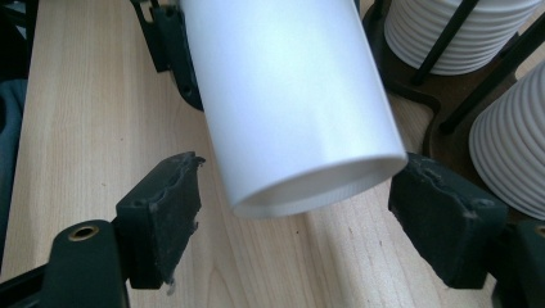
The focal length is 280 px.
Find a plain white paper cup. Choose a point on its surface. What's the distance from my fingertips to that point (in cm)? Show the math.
Where the fingertips would meet: at (294, 170), depth ≈ 11.2 cm
Plain white paper cup: at (307, 141), depth ≈ 7.2 cm
Forward = object depth - fingertip depth = 7.2 - 11.2 = -4.0 cm
Right of the fingertips ≈ 0.0 cm
Down from the fingertips ≈ -1.0 cm
Distance = √(forward² + right² + down²) = √((-4.0)² + 0.0² + (-1.0)²) = 4.1 cm
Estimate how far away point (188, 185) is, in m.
0.09
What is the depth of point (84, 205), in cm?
17.8
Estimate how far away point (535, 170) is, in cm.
12.4
